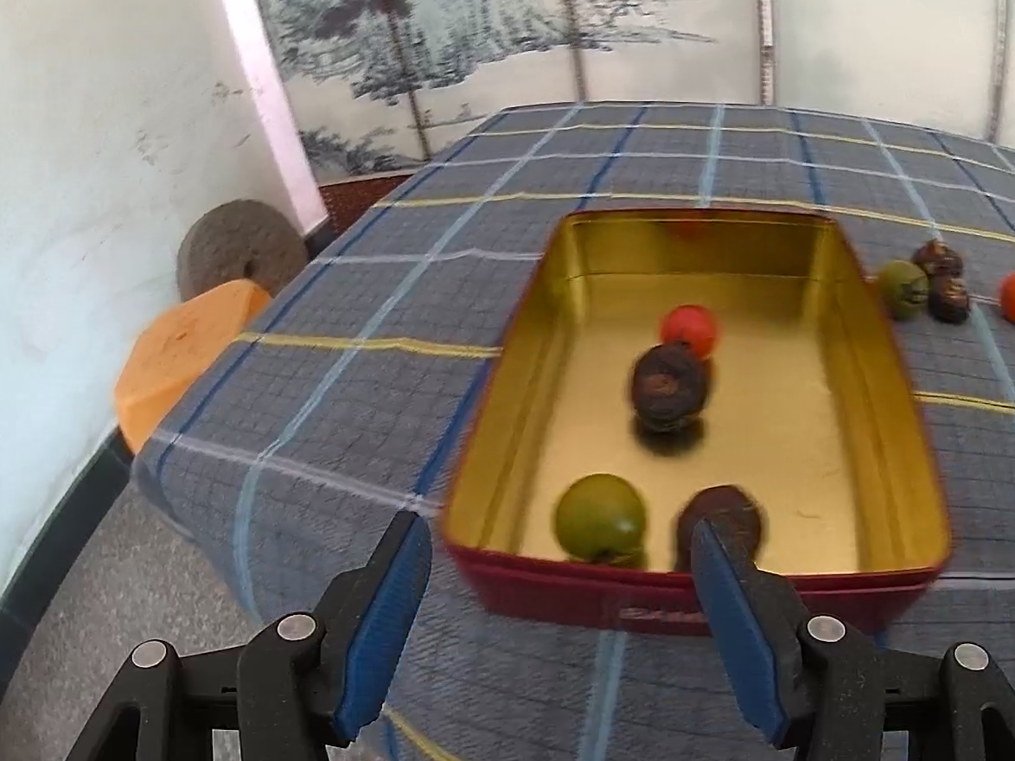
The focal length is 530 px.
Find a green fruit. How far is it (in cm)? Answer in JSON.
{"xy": [600, 518], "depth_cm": 18.9}
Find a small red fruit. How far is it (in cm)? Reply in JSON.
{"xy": [691, 330], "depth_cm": 26.2}
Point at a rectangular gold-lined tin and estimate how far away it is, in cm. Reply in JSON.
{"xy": [894, 421], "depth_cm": 19.5}
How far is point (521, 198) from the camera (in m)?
0.475
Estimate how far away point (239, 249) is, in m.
1.373
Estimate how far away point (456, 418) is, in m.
0.278
